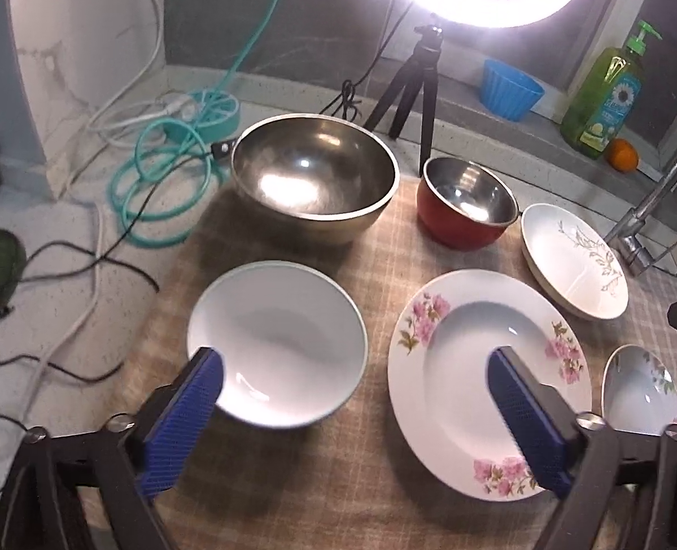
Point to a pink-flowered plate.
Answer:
[487, 380]

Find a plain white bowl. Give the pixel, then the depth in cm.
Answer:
(276, 344), 25.0 cm

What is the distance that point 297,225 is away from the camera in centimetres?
25.1

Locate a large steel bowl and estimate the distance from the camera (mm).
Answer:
(315,177), 325 mm

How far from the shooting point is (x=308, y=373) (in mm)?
240

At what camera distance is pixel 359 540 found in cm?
18.7

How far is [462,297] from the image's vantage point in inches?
11.27

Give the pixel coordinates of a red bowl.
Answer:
(467, 205)

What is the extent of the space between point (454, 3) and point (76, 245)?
0.486 metres

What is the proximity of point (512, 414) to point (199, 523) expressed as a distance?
212mm

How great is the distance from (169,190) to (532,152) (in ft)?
1.808

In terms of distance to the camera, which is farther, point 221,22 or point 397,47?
point 397,47

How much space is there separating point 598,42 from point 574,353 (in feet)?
1.837

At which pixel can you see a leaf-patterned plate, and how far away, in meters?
(575, 267), 0.375 meters

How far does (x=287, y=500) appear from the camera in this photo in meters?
0.197

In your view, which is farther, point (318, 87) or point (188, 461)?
point (318, 87)

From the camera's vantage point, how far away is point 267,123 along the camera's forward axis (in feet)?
0.987

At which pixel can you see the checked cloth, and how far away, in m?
(363, 488), 0.209 m

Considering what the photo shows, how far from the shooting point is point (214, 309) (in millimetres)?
215

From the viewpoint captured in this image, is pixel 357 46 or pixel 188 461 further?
pixel 357 46

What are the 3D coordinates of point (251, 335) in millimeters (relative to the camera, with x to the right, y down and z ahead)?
(-63, 44, 243)

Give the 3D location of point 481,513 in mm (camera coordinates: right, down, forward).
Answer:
(106, 187, 204)

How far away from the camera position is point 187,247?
28.8cm
